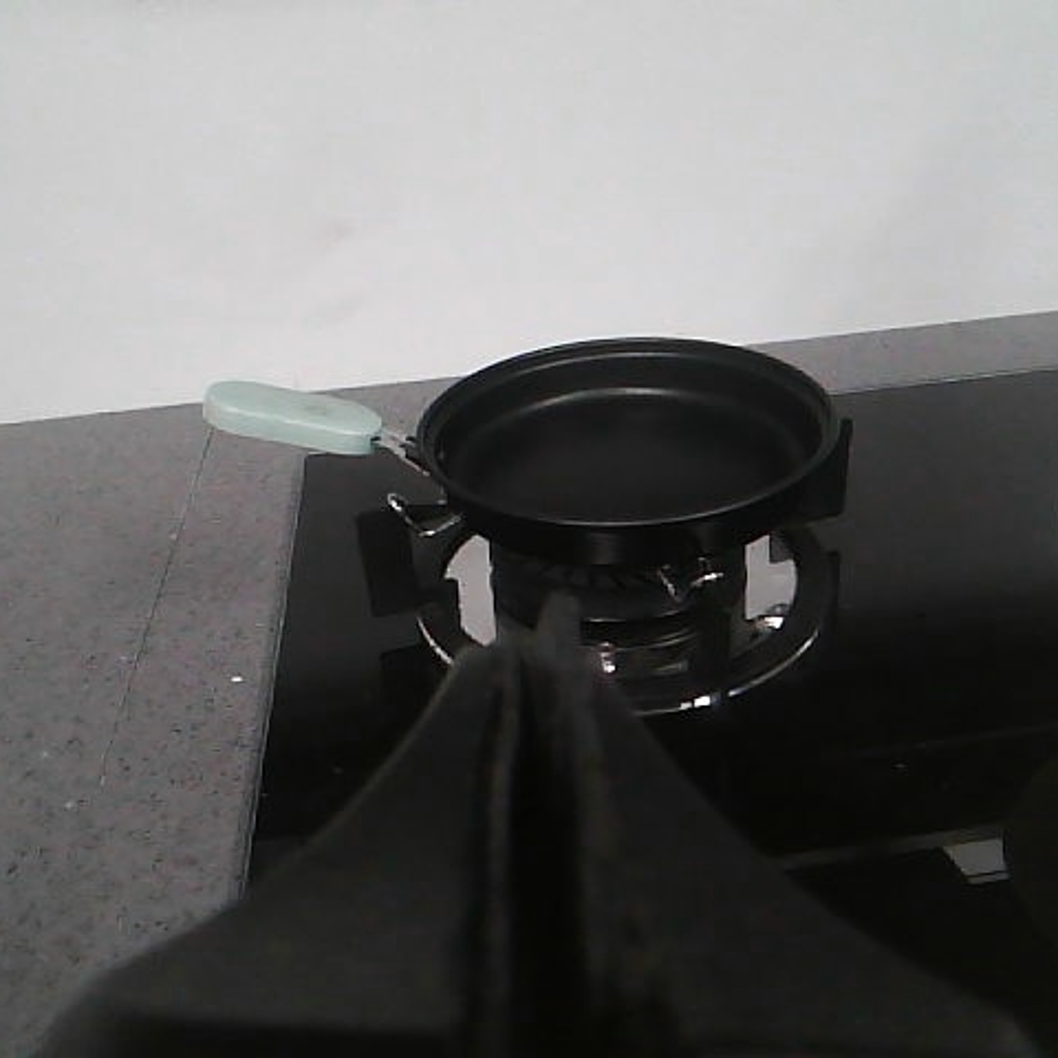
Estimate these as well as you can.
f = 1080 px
> Along its longest axis, how long is the pale green handle? Reply in plain English.
In real life, the pale green handle is about 0.062 m long.
> Camera-to-pale green handle range? Reply in plain English.
Relative to the camera, the pale green handle sits at a depth of 0.392 m.
